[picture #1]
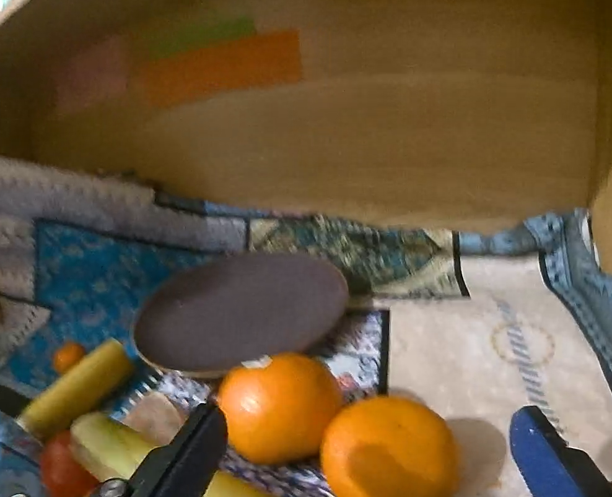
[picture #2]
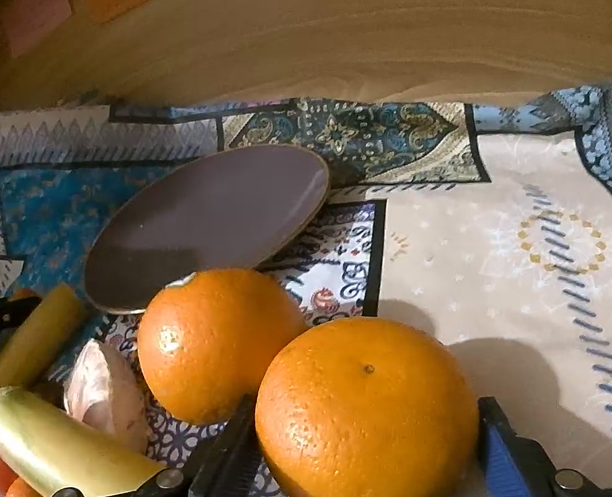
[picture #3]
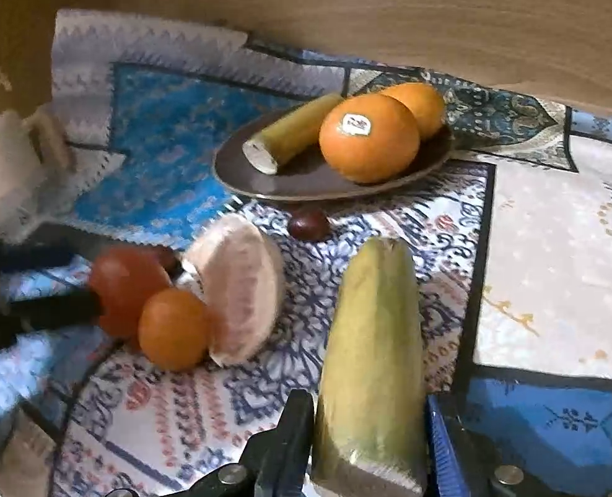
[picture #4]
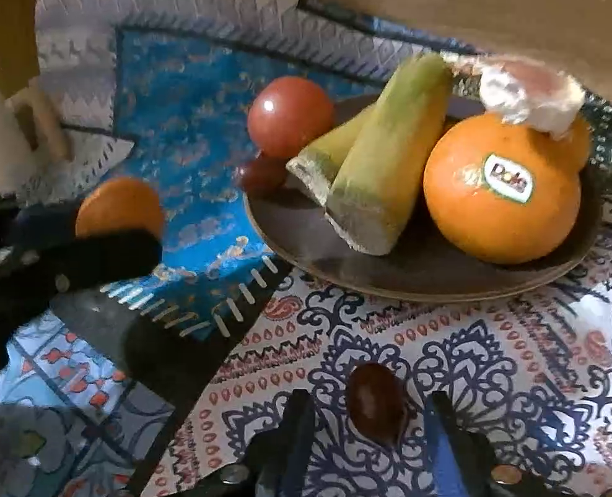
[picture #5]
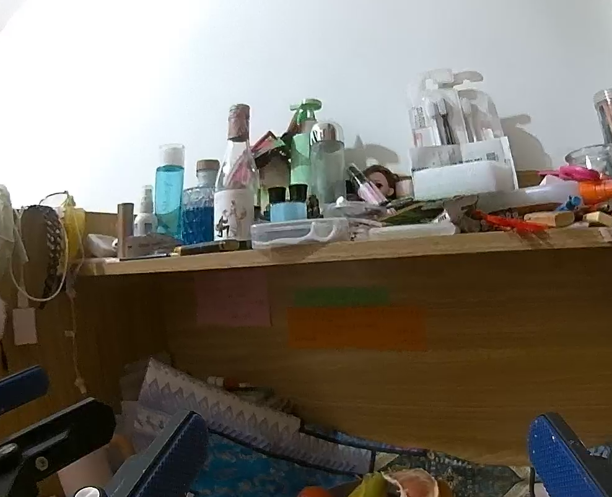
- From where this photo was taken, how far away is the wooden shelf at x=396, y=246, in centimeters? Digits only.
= 29.4
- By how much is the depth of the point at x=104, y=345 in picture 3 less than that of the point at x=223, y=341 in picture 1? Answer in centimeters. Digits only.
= 11.2
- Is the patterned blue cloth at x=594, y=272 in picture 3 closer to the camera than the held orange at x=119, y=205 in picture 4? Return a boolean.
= false
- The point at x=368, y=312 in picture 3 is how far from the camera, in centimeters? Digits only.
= 10.9
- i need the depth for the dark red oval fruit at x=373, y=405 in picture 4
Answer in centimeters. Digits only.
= 11.3
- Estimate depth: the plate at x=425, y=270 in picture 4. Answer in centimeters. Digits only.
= 15.0
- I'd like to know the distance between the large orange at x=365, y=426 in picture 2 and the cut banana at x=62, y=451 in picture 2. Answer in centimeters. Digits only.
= 10.6
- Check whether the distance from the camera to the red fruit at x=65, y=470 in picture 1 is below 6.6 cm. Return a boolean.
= false
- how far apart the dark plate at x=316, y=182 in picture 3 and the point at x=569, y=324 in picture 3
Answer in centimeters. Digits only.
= 19.5
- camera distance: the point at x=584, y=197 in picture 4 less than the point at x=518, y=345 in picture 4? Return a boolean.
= false
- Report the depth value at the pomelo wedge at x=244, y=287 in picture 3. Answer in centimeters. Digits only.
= 18.3
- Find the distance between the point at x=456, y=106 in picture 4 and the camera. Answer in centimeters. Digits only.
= 24.7
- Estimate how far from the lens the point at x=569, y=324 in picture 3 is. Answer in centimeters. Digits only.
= 14.4
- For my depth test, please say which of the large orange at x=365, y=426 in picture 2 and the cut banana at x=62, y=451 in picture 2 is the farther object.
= cut banana
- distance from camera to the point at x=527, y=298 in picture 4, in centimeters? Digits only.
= 14.2
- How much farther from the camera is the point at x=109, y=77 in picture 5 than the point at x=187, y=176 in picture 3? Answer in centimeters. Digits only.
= 47.0
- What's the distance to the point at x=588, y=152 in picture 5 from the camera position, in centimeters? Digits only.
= 32.2
